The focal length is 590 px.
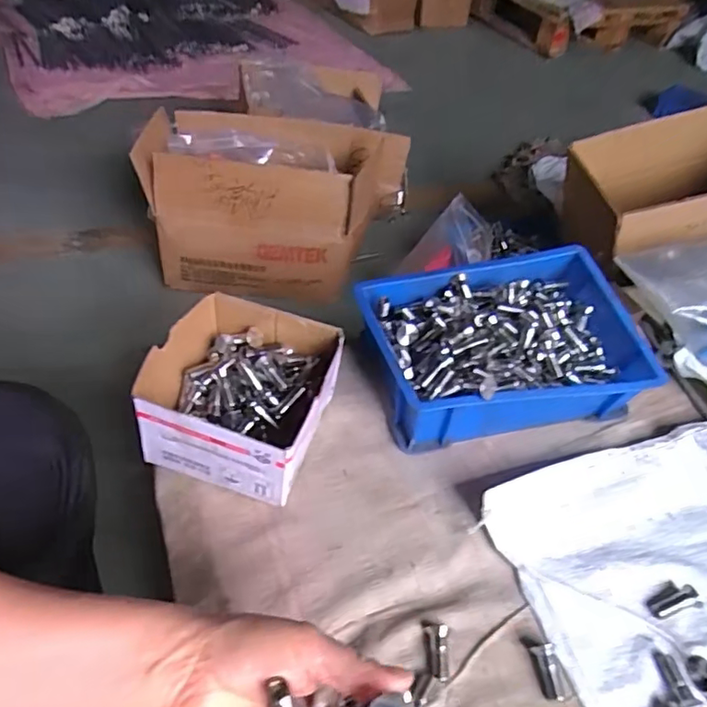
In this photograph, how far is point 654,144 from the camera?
102.0cm

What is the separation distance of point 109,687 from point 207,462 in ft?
0.70

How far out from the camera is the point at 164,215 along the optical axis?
3.437 ft

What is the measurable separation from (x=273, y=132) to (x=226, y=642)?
43.30 inches

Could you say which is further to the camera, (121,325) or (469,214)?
(121,325)

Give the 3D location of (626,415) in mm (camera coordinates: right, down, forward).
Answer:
(281, 64, 603)

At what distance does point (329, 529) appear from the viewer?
1.578ft

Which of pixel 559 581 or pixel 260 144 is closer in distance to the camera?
pixel 559 581

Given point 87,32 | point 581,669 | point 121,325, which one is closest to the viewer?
point 581,669

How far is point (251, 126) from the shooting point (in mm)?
1198

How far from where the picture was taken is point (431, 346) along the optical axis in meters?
0.55

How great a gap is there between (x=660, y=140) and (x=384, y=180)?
0.55 metres

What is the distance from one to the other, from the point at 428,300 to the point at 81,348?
3.136 feet

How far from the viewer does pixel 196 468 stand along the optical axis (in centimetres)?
48.6

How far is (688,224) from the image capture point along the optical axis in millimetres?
893

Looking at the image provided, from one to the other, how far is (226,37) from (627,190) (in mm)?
2011

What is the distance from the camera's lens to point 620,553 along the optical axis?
1.622ft

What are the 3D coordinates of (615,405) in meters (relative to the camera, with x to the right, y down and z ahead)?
(0.255, 0.051, 0.571)

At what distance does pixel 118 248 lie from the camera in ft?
4.21

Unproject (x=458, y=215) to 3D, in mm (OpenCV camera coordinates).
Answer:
(189, -246, 1050)

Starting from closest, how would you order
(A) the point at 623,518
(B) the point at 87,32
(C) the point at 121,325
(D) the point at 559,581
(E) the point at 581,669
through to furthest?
1. (E) the point at 581,669
2. (D) the point at 559,581
3. (A) the point at 623,518
4. (C) the point at 121,325
5. (B) the point at 87,32

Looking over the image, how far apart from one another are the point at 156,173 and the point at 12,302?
54.3cm

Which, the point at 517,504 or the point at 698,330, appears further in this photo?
the point at 698,330
